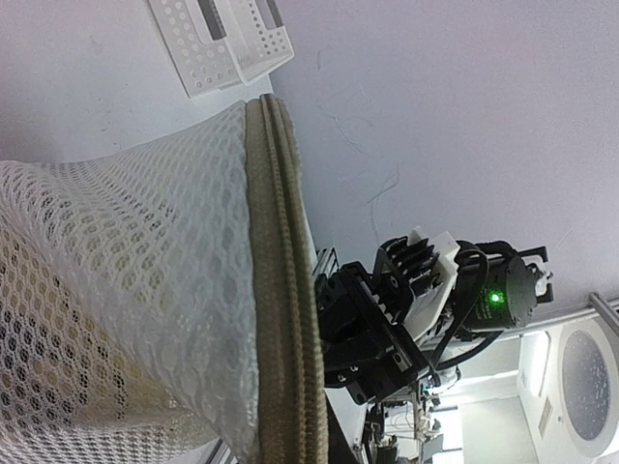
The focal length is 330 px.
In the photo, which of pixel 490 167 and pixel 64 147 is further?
pixel 490 167

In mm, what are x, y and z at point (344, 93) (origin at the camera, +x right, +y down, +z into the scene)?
(95, -295, 686)

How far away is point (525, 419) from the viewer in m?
3.622

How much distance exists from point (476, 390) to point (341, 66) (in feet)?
17.887

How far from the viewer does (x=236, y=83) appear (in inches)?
13.83

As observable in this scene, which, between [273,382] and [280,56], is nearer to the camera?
[273,382]

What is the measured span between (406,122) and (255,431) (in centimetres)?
71.2

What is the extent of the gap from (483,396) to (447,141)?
523.9 centimetres

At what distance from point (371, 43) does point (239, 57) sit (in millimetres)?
304

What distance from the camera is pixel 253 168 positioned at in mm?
99

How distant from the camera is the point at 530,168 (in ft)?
2.059

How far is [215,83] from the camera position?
359 mm

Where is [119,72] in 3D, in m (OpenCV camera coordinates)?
(-0.179, -0.151, 0.266)

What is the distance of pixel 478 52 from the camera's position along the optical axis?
23.00 inches

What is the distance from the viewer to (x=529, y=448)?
3.224 m

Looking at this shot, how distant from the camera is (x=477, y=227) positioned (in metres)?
0.705

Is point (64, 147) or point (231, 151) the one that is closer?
point (231, 151)
